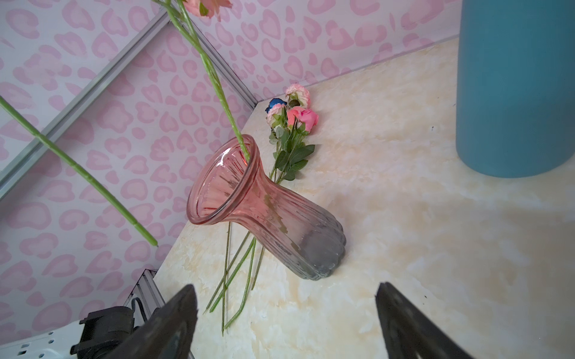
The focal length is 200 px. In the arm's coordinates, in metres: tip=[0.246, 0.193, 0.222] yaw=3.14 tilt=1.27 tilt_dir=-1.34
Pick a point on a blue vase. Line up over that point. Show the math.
Blue vase: pixel (516, 66)
Where the gripper would land: (398, 338)
Gap right in the image ≈ 0.169 m
Gap up in the image ≈ 0.135 m
Image right, in the arm's axes = (cos(yaw), sin(yaw)) = (cos(3.14), sin(3.14)) = (-1.000, 0.002)
Image up, in the arm's axes = (-sin(yaw), cos(yaw)) = (-0.002, -1.000)
Move = gap right × image right + gap up × image up = 0.169 × (-1.000, 0.002) + 0.135 × (-0.002, -1.000) = (-0.169, -0.135) m
Target = tip + move = (0.246, 0.193) + (-0.169, -0.135) = (0.077, 0.058) m
Distance to move = √((-0.169)² + (-0.135)²) = 0.216 m
Already lined up (within 0.02 m)? 0.216 ≥ 0.02, so no
